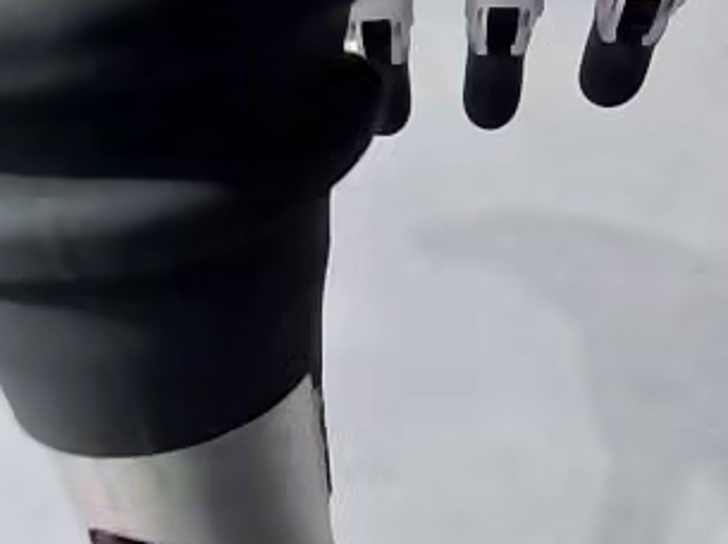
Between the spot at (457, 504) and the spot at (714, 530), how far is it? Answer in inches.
approximately 5.1 inches
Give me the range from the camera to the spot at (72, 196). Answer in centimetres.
approximately 5.1 centimetres
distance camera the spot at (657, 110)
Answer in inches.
approximately 12.2 inches
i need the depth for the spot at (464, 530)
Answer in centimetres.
approximately 25.9 centimetres
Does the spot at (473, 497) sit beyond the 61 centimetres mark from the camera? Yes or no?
no
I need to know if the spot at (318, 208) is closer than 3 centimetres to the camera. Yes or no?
no
